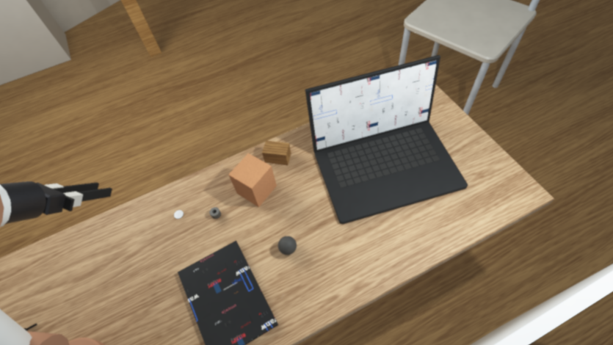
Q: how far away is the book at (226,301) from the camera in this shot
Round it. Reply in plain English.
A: Somewhere near 79 cm.
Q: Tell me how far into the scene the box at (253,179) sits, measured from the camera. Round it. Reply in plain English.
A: Approximately 86 cm.
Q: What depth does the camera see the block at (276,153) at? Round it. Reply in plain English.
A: It's about 96 cm away.
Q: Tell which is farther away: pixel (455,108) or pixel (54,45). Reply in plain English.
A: The farther one is pixel (54,45).
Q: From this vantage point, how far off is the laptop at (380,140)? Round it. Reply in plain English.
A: About 99 cm.
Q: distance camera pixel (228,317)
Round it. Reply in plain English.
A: Pixel (228,317) sits about 78 cm away.
